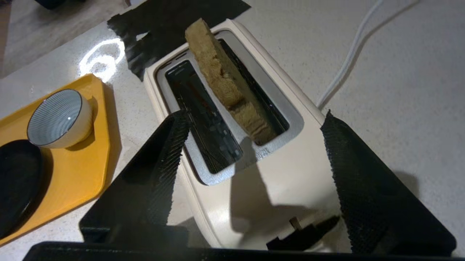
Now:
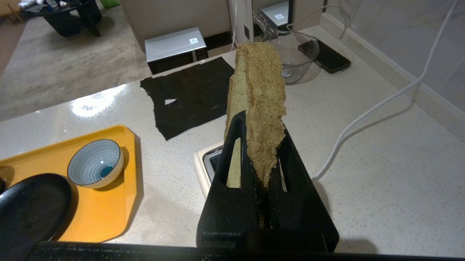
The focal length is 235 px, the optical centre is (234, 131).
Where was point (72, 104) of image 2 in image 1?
[38, 63]
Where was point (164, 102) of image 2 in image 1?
[136, 39]
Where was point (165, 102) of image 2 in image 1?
[137, 38]
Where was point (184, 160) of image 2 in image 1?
hidden
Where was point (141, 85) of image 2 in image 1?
[108, 26]
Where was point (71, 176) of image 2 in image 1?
[33, 138]
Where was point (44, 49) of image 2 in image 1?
[34, 27]
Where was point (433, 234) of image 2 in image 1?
out of view
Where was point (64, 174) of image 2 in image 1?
[37, 138]
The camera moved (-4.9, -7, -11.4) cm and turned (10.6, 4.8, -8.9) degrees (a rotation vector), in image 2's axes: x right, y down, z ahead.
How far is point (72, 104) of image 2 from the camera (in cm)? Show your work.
Same point in image 1: (38, 63)
Lens distortion: small
Corrected for the turn = (38, 63) rotated by (-10.6, -4.8, 8.9) degrees = (23, 74)
Disparity in x = 23 − 72 = -49 px
Pixels from centre = 23 − 234 = -211 px
Depth = (focal length × move right − pixels from centre × move ahead) ÷ disparity = (235 × (-4.9) − (-211) × (-11.4)) ÷ (-49) = (-1151.5 − 2405.4) ÷ (-49) = -3556.9 ÷ (-49) = 72.6 cm
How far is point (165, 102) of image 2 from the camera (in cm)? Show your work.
Same point in image 1: (137, 38)
Lens distortion: small
Corrected for the turn = (137, 38) rotated by (-10.6, -4.8, 8.9) degrees = (132, 68)
Disparity in y = 68 − 102 = -34 px
Pixels from centre = 68 − 131 = -63 px
Depth = (focal length × move down − pixels from centre × move ahead) ÷ disparity = (235 × (-7) − (-63) × (-11.4)) ÷ (-34) = (-1645 − 718.2) ÷ (-34) = -2363.2 ÷ (-34) = 69.5 cm
